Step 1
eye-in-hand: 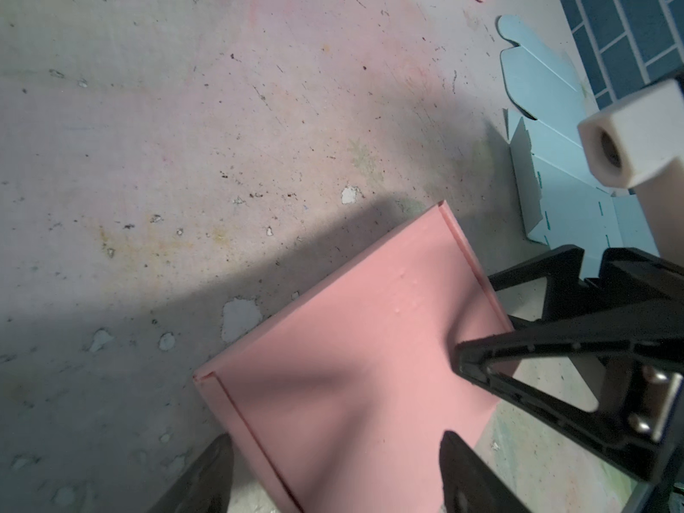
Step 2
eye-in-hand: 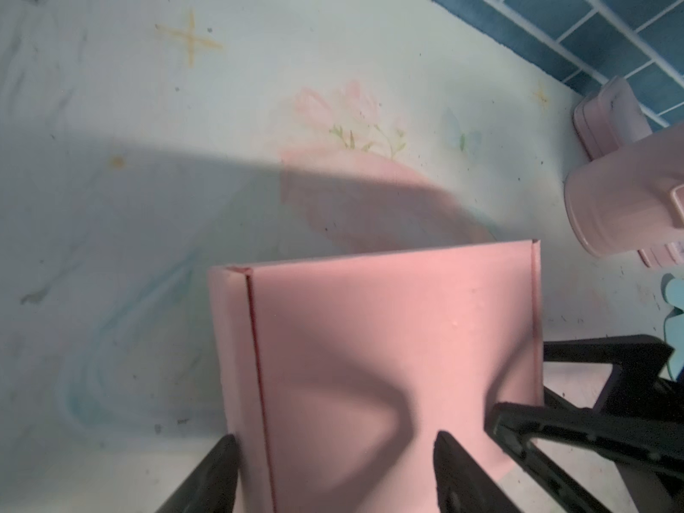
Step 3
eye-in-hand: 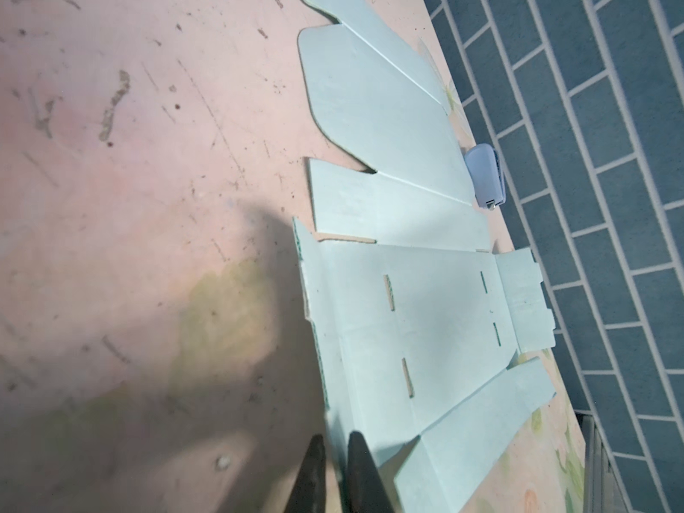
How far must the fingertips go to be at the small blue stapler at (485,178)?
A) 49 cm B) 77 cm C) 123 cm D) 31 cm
D) 31 cm
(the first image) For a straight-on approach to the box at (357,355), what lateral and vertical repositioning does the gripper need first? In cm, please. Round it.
Right by 1 cm, then up by 1 cm.
